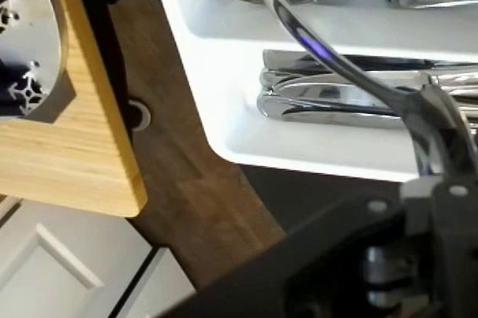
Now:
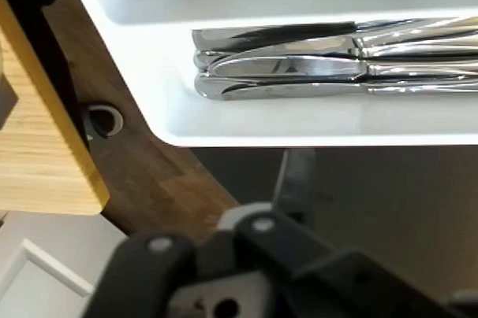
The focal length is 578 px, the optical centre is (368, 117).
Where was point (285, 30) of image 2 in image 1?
[357, 59]
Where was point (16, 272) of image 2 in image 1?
[27, 255]
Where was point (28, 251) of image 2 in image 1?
[41, 236]
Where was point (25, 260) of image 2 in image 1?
[37, 244]
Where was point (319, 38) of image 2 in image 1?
[392, 71]
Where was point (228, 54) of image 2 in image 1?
[296, 76]
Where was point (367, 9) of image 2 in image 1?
[448, 49]
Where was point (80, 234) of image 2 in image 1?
[93, 226]
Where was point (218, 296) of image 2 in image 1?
on the gripper
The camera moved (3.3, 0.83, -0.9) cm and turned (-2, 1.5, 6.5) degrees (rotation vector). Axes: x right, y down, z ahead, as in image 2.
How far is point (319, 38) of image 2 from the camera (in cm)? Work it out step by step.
Match in image 1: (392, 71)
Lens distortion: small
Without the rotation = (392, 71) rotated by (2, -1.5, -6.5) degrees = (370, 49)
Parallax in x = 370 - 319 = 51 px
Pixels from centre = 370 - 368 = 2 px
Depth = (focal length * move right - pixels from centre * move ahead) / parallax = (578 * 3.3 - 2 * (-0.9)) / 51 = (1907.4 - (-1.8)) / 51 = 1909.2 / 51 = 37.4 cm
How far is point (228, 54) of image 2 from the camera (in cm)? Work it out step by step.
Match in image 1: (296, 76)
Lens distortion: small
Without the rotation = (296, 76) rotated by (2, -1.5, -6.5) degrees = (275, 65)
Parallax in x = 275 - 228 = 47 px
Pixels from centre = 275 - 368 = -93 px
Depth = (focal length * move right - pixels from centre * move ahead) / parallax = (578 * 3.3 - (-93) * (-0.9)) / 47 = (1907.4 - 83.7) / 47 = 1823.7 / 47 = 38.8 cm
